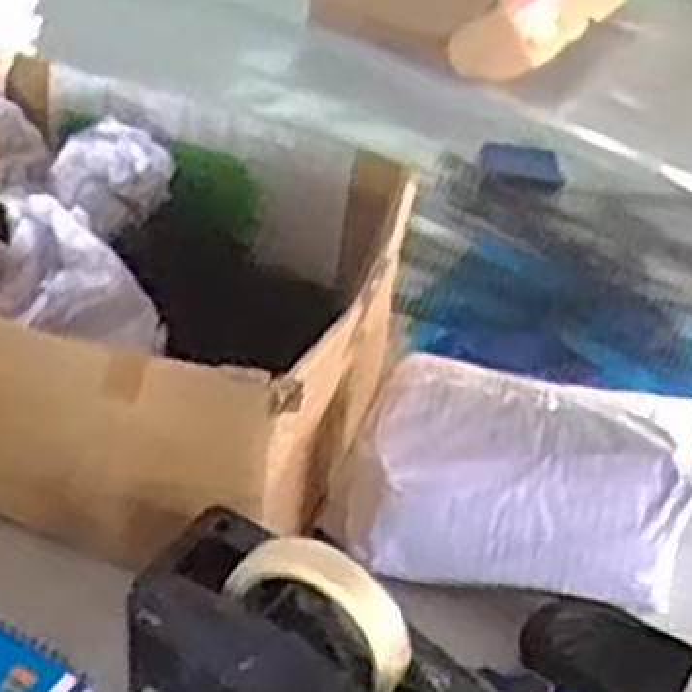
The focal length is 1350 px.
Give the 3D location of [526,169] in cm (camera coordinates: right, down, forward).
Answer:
(14.4, -13.9, 110.2)

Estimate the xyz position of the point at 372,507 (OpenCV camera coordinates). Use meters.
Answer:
(0.014, 0.086, 0.722)

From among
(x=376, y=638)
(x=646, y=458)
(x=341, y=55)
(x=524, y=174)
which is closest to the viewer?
(x=376, y=638)

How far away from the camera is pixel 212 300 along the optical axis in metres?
0.872

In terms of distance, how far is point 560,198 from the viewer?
3.510 ft

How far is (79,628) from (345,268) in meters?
0.268

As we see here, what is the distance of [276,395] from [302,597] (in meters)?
0.097

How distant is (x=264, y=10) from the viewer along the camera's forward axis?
4.371 ft

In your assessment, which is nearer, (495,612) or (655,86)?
(495,612)

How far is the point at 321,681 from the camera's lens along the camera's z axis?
60.4 centimetres

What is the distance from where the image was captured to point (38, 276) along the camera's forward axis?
73.2 centimetres

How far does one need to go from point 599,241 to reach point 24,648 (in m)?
0.582

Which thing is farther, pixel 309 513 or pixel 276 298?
pixel 276 298

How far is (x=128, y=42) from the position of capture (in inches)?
55.50

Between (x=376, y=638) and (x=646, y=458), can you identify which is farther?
(x=646, y=458)

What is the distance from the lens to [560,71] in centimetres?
119.9

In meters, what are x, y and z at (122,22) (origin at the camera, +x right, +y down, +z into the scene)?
(-0.225, -0.321, 1.400)

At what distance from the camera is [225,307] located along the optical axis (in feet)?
2.866

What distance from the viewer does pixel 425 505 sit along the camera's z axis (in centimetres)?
71.4

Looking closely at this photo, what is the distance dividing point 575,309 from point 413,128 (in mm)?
302

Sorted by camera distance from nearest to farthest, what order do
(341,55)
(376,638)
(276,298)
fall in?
1. (376,638)
2. (276,298)
3. (341,55)

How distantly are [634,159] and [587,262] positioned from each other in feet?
0.542

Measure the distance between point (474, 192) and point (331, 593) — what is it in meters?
0.531
